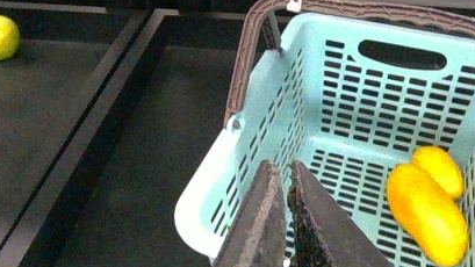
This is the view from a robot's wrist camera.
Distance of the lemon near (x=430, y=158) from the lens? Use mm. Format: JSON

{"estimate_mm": 585}

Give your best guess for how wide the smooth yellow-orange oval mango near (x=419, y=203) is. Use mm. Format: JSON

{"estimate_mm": 61}

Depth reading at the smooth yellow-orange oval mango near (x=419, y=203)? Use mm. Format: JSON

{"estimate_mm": 527}

